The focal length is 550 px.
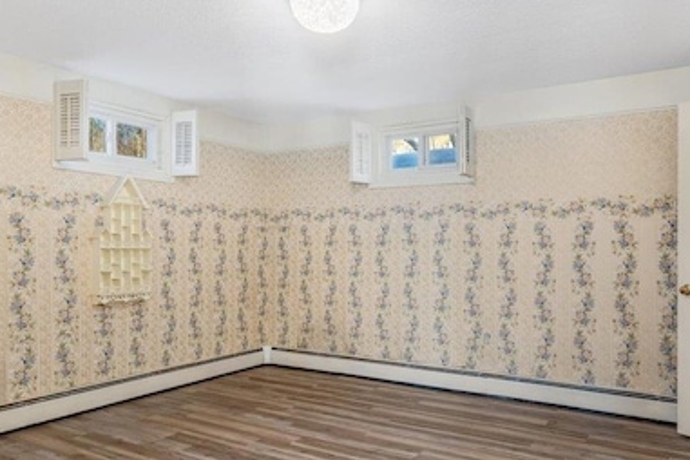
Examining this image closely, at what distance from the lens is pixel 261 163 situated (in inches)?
233

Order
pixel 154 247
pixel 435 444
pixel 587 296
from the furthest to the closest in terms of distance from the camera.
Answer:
pixel 154 247 → pixel 587 296 → pixel 435 444

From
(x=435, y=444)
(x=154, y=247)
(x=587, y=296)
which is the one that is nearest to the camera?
(x=435, y=444)

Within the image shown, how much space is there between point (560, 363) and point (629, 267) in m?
0.91

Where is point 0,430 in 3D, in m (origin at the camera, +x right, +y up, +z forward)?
(-2.24, -1.31, 3.77)

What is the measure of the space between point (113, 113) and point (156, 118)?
0.39 m

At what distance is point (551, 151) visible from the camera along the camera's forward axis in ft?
14.0

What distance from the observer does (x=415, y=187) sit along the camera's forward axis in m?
4.99

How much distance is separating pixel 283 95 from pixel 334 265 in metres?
1.74

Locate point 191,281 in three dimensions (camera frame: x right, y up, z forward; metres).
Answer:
(-1.40, -0.47, 5.15)

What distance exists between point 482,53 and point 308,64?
121 centimetres

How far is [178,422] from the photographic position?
13.0ft

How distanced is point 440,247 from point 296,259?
1.66m

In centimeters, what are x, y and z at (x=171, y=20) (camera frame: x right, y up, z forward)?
(-98, 119, 320)

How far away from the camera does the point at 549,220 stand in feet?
14.0

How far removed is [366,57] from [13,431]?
3447mm

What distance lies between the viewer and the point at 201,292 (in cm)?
525

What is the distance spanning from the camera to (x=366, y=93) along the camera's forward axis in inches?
182

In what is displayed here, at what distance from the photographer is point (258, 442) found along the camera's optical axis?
3.51m

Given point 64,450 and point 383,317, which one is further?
point 383,317

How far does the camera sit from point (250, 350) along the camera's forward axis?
5740mm

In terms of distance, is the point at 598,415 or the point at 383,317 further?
the point at 383,317

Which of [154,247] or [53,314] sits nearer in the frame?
[53,314]
